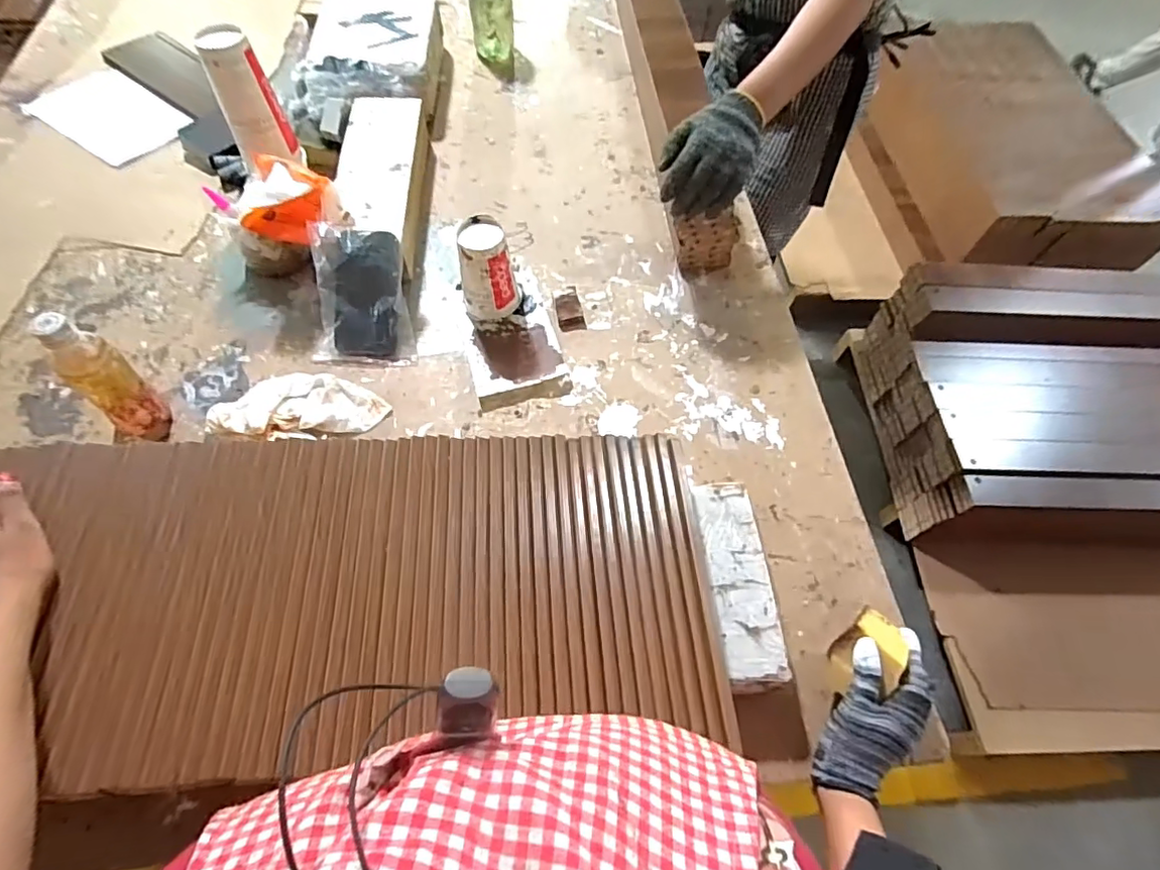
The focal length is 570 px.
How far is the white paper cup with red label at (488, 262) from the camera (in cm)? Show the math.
Edge pixels: (472, 216), (499, 322)
Physical size ≈ 14.9 cm
Size in the image = √((499 − 472)² + (322 − 216)²) = 109 px
Distance = focal length × physical size / size in the image = 570 × 14.9 / 109 = 77.9 cm
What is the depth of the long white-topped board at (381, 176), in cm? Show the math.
Edge pixels: (423, 108), (404, 269)
Physical size ≈ 25.6 cm
Size in the image = √((423 − 404)² + (269 − 108)²) = 162 px
Distance = focal length × physical size / size in the image = 570 × 25.6 / 162 = 90.1 cm
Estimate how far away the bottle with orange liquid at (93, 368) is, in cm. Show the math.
Edge pixels: (42, 312), (161, 441)
Physical size ≈ 19.1 cm
Size in the image = √((161 − 42)² + (441 − 312)²) = 176 px
Distance = focal length × physical size / size in the image = 570 × 19.1 / 176 = 61.9 cm
